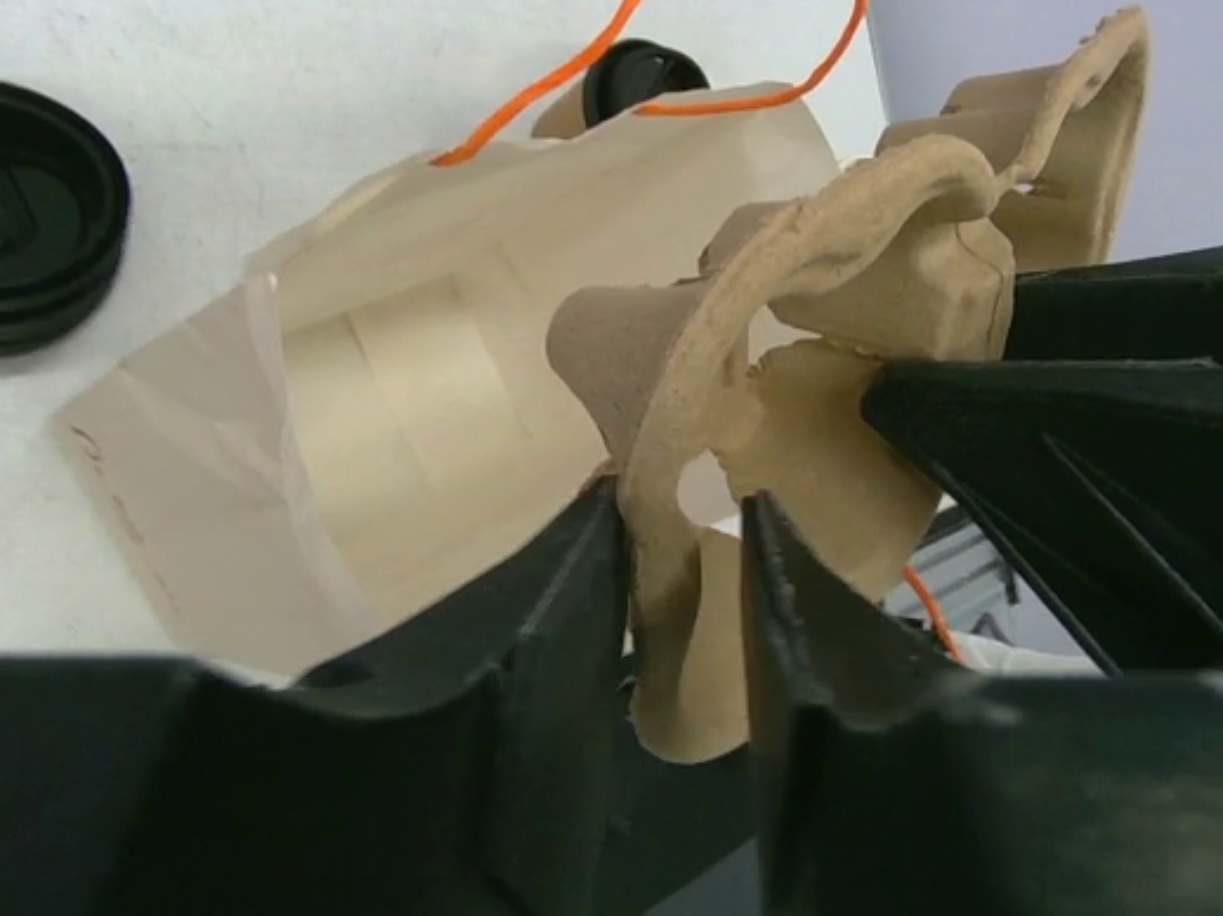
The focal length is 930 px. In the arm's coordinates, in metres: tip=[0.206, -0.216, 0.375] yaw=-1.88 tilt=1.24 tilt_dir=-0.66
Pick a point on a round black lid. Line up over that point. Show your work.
Round black lid: pixel (46, 182)
Going straight down, the gripper lands at: (141, 551)
Gap right in the picture: about -0.060 m
Gap up in the picture: about 0.131 m
Picture right, in the arm's axes = (cos(yaw), sin(yaw)) = (cos(-1.88), sin(-1.88)) = (-0.304, -0.953)
Picture up, in the arm's axes = (-sin(yaw), cos(yaw)) = (0.953, -0.304)
Move = gap right * picture right + gap up * picture up = -0.060 * (-0.304, -0.953) + 0.131 * (0.953, -0.304) = (0.143, 0.017) m
Target = tip + move = (0.206, -0.216) + (0.143, 0.017) = (0.349, -0.199) m
Length of the move = sqrt(0.143^2 + 0.017^2) = 0.144 m
Lined up already (within 0.02 m)? 0.144 >= 0.02, so no
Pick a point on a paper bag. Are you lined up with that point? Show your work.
Paper bag: pixel (334, 445)
Going straight down, the gripper lands at: (141, 551)
Gap right in the picture: about 0.081 m
Gap up in the picture: about 0.055 m
Picture right, in the arm's axes = (cos(yaw), sin(yaw)) = (cos(-1.88), sin(-1.88)) = (-0.304, -0.953)
Picture up, in the arm's axes = (-sin(yaw), cos(yaw)) = (0.953, -0.304)
Move = gap right * picture right + gap up * picture up = 0.081 * (-0.304, -0.953) + 0.055 * (0.953, -0.304) = (0.028, -0.094) m
Target = tip + move = (0.206, -0.216) + (0.028, -0.094) = (0.234, -0.310) m
Length of the move = sqrt(0.028^2 + (-0.094)^2) = 0.098 m
Lined up (within 0.02 m)? 0.098 >= 0.02, so no
